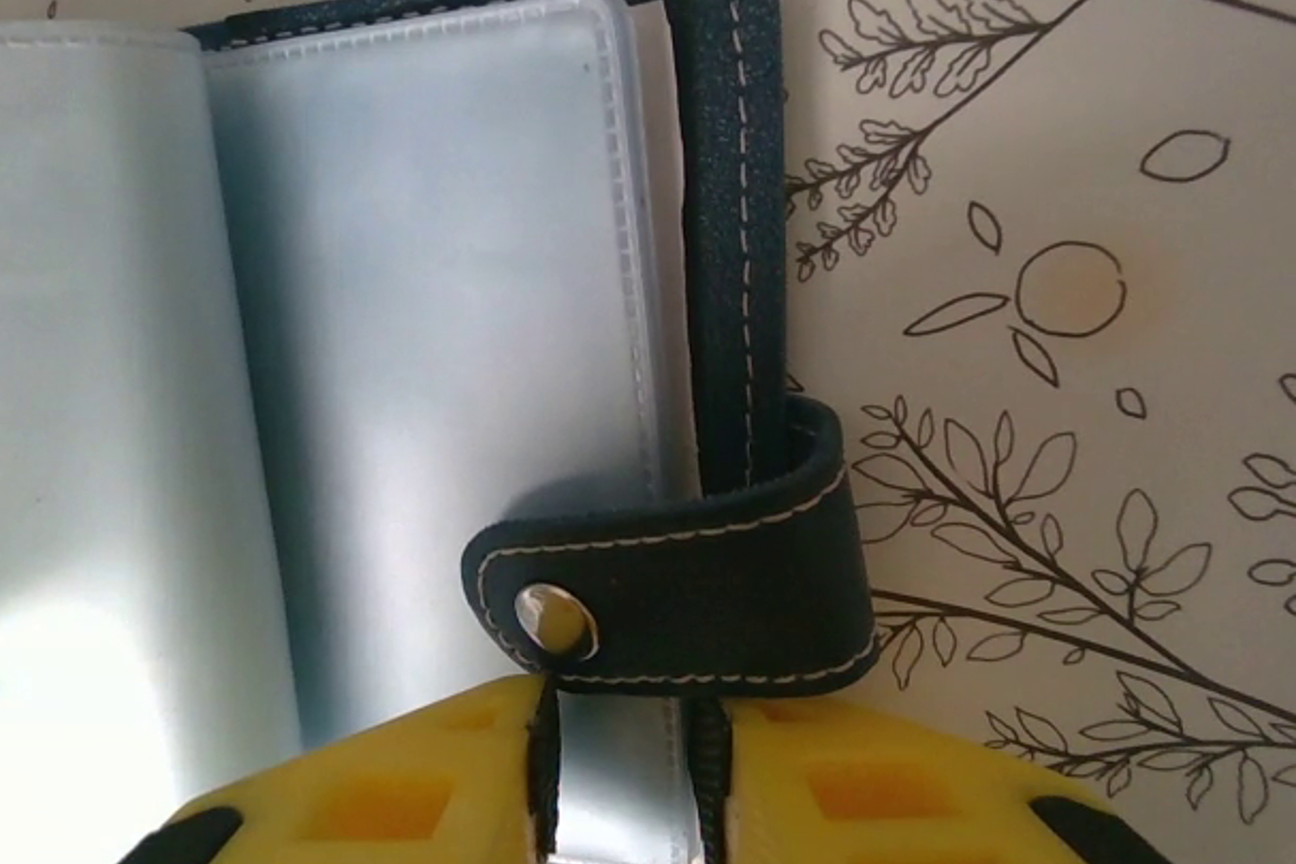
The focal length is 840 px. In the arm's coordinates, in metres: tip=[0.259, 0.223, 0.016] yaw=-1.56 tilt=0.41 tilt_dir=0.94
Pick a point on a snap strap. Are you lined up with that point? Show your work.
Snap strap: at (682, 572)
Going straight down, the gripper lands at: (629, 709)
Error right in the picture ≈ 0.009 m
Error up in the picture ≈ 0.022 m
Picture right, in the arm's axes = (cos(yaw), sin(yaw)) = (cos(-1.56), sin(-1.56)) = (0.011, -1.000)
Picture up, in the arm's axes = (-sin(yaw), cos(yaw)) = (1.000, 0.011)
Move = error right × picture right + error up × picture up = 0.009 × (0.011, -1.000) + 0.022 × (1.000, 0.011) = (0.022, -0.009) m
New position = tip + move = (0.259, 0.223) + (0.022, -0.009) = (0.281, 0.214) m
Length of the move = √(0.022² + (-0.009)²) = 0.024 m
Lined up (within 0.02 m)? 0.024 ≥ 0.02, so no
